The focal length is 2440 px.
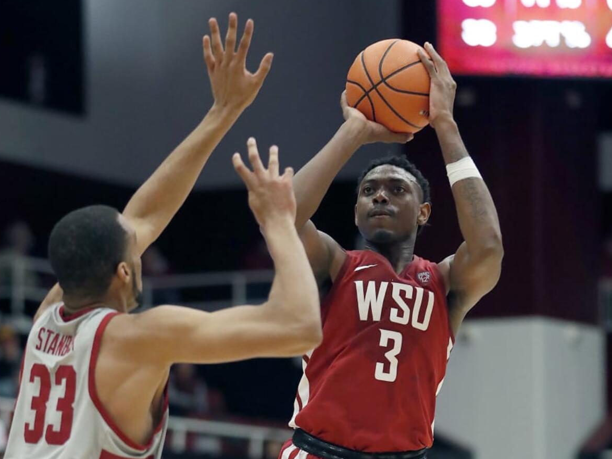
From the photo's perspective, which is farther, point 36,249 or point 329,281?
point 36,249

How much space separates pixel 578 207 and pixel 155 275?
9.00 meters

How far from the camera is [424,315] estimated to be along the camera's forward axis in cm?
1017

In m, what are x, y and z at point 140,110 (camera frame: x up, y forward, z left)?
(2.02, 41.25, 2.79)

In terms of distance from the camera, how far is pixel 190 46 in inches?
1581

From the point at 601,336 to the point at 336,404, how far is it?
2198cm

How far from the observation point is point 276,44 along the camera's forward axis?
37.9m

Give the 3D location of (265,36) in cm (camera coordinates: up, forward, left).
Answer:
(301, 3797, 62)

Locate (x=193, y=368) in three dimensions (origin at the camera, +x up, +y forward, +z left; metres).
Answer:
(-1.87, 32.84, 1.52)

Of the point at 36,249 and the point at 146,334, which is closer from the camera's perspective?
the point at 146,334

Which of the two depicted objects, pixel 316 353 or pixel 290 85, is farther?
pixel 290 85

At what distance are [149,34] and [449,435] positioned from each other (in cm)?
1294

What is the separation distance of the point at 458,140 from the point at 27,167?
29484 millimetres

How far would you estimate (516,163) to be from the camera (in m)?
29.4

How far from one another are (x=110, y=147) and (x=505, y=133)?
13.0 metres

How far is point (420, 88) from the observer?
10.5 metres

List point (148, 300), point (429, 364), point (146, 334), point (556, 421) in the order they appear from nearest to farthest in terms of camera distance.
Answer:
point (146, 334) → point (429, 364) → point (556, 421) → point (148, 300)

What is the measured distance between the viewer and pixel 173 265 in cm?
4325

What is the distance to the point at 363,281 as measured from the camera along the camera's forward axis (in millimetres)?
10243

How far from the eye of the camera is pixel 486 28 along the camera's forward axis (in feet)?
88.5

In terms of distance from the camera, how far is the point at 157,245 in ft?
141

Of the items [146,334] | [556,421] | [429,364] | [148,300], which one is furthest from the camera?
[148,300]

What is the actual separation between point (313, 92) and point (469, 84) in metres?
9.75
